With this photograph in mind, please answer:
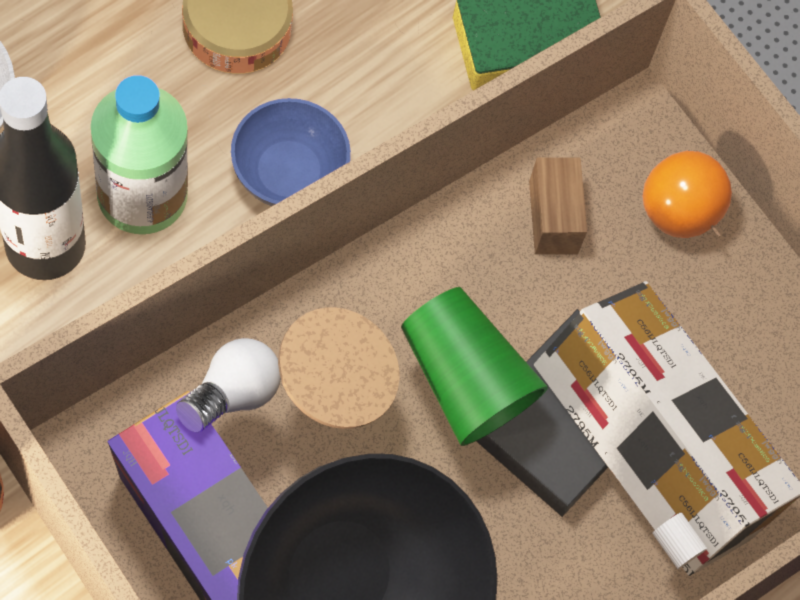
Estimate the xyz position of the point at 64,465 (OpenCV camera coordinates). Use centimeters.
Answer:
(-23.9, 11.8, 153.9)

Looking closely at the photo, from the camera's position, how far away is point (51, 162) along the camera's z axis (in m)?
1.451

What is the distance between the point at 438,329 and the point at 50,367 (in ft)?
0.877

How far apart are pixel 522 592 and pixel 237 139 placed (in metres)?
0.398

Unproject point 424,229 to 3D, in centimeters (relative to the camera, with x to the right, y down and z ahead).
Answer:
(1.9, -5.3, 163.5)

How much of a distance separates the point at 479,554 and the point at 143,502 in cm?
23.4

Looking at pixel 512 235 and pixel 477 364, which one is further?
pixel 512 235

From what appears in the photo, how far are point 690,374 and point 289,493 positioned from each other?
0.328m

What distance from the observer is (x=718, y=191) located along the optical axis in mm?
1602

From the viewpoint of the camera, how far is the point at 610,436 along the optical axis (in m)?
1.530

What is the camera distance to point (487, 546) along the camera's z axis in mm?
1412

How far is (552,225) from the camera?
63.00 inches

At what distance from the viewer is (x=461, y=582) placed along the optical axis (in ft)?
4.711

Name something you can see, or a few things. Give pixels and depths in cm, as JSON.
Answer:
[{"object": "bottle", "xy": [140, 156], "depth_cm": 150.9}, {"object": "box", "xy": [190, 497], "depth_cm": 144.3}]

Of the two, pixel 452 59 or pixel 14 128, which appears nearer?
pixel 14 128

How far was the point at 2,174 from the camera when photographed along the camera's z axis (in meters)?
1.459

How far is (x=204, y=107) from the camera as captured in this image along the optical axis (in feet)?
5.450

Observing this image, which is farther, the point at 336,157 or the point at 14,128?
the point at 336,157
